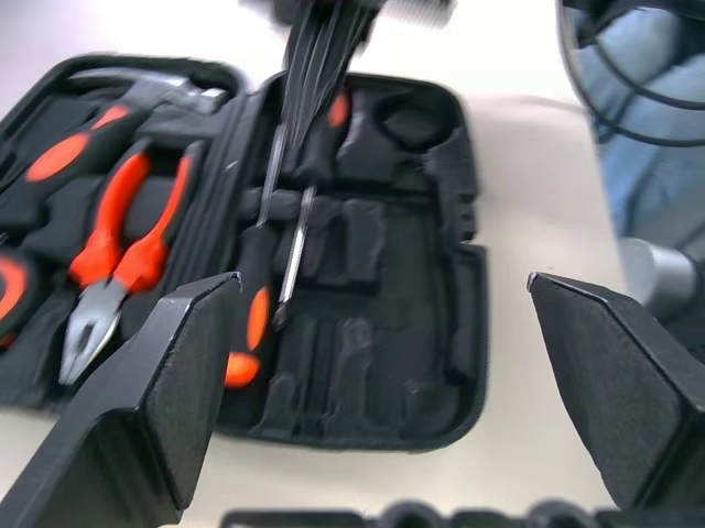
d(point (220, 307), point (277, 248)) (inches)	5.6
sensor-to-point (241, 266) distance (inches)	8.6
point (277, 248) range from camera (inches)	9.0
